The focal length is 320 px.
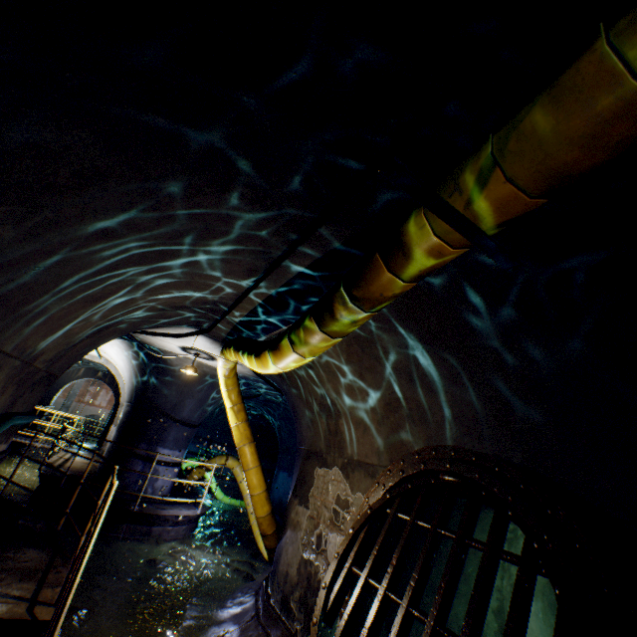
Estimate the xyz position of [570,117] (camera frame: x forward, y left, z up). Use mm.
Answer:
(1192, -945, 751)

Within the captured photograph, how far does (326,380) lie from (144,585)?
225 inches

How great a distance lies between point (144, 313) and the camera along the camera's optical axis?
4613mm

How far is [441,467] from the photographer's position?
345cm

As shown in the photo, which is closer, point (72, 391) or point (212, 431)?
point (212, 431)

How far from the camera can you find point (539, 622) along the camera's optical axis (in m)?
5.20

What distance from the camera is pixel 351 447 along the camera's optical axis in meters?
5.09

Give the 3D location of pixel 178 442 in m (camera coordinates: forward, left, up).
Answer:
(10.03, 4.40, -3.90)

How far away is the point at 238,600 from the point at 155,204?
24.2ft

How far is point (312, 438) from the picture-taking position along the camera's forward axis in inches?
244

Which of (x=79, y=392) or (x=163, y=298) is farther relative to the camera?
(x=79, y=392)

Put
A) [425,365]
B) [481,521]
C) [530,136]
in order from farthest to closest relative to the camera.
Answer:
[481,521] → [425,365] → [530,136]

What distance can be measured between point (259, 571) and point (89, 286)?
863 centimetres

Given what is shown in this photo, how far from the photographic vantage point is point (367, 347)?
419cm

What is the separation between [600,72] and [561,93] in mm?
118

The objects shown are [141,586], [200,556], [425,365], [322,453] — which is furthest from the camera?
[200,556]

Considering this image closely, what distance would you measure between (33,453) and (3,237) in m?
19.7

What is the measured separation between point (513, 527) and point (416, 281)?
16.7 ft

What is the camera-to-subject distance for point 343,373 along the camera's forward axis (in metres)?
4.92

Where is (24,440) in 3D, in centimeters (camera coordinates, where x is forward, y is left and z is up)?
(1236, 1141, -473)

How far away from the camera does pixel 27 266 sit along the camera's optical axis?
2.00m

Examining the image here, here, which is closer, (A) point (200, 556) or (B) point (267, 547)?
(B) point (267, 547)

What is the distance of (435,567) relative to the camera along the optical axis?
14.9 feet
